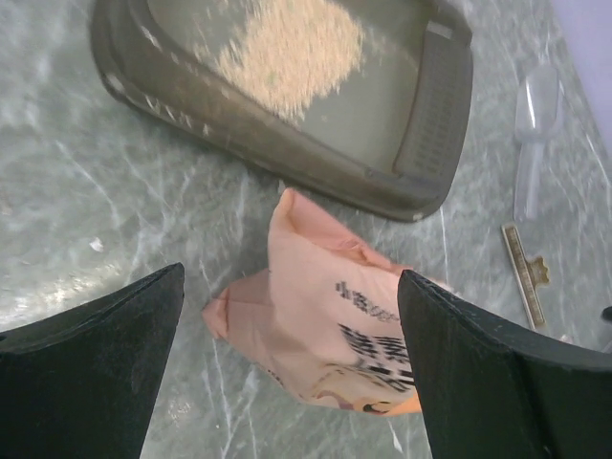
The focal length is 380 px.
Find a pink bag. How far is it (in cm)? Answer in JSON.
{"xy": [316, 317], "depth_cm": 19.6}
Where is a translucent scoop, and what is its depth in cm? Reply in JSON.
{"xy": [538, 121], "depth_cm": 56.8}
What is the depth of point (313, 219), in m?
0.233
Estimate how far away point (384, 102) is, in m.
0.450
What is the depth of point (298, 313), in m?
0.188
